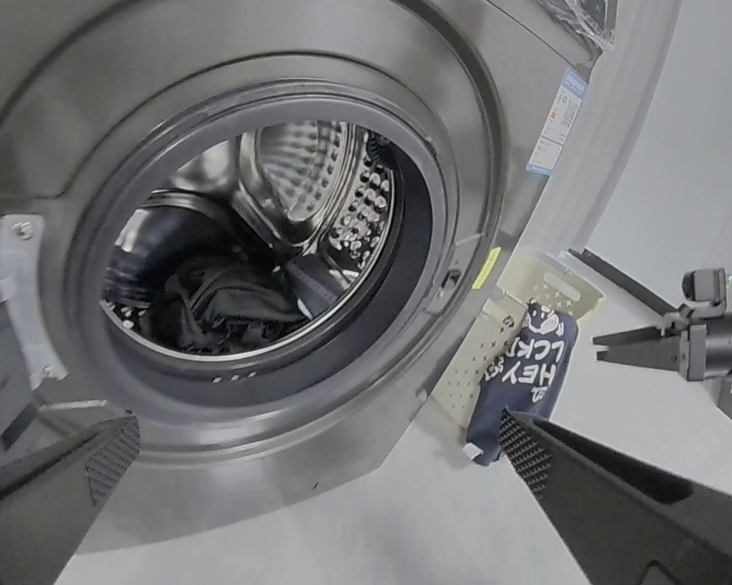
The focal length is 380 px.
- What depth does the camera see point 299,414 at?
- 414 mm.
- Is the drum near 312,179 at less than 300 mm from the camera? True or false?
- False.
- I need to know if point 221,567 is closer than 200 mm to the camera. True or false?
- False.
